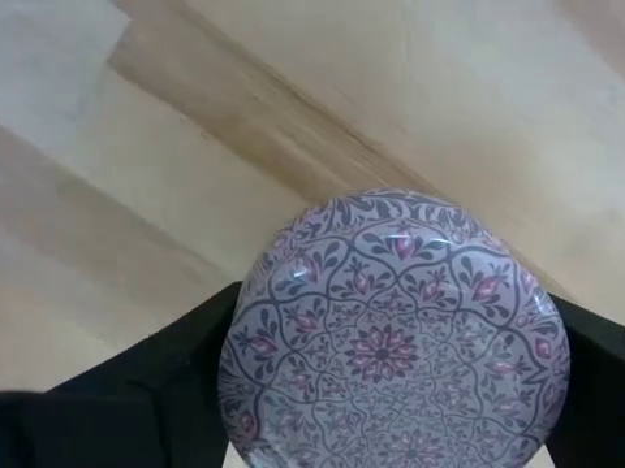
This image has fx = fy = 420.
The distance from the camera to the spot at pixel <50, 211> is 126 millimeters.
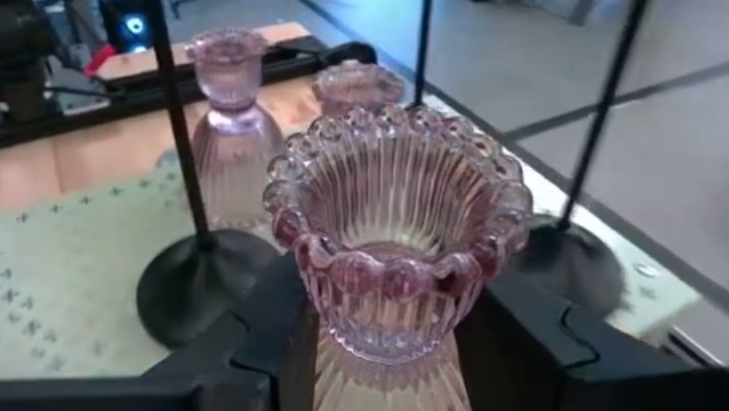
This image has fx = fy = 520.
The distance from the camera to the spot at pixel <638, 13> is 179 millimeters.
